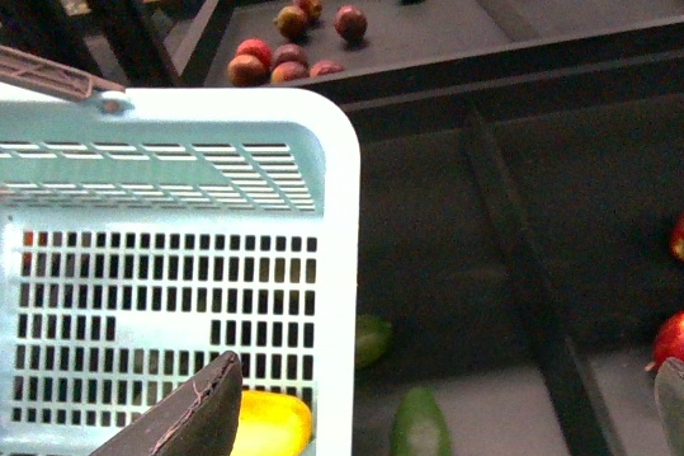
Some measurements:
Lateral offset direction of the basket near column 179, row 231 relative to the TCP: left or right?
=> Hmm, left.
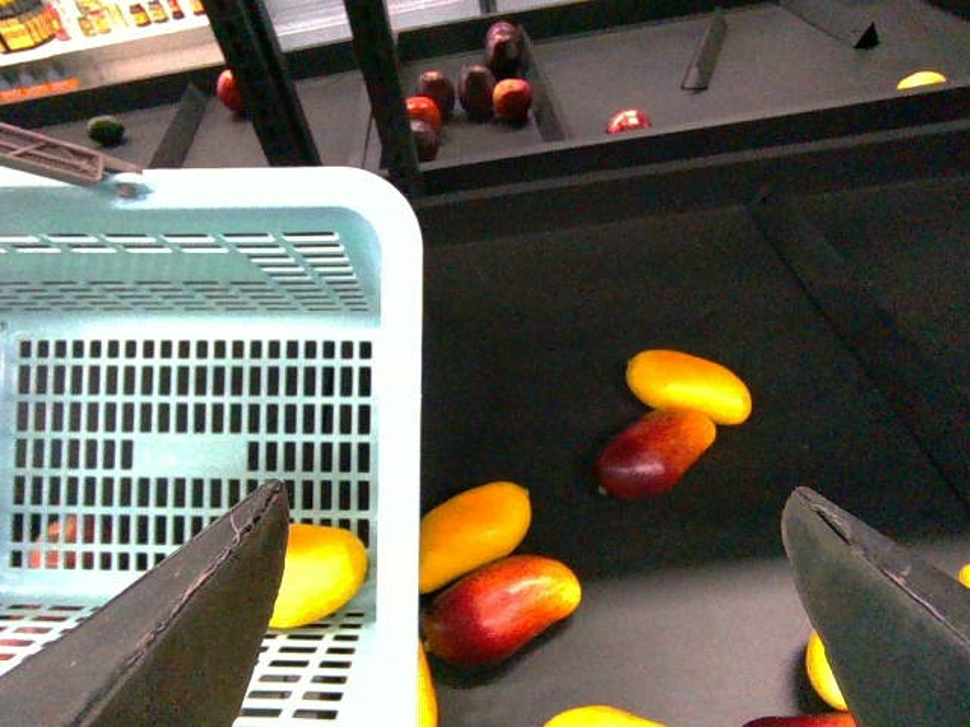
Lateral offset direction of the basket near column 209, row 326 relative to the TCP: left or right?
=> Hmm, left.
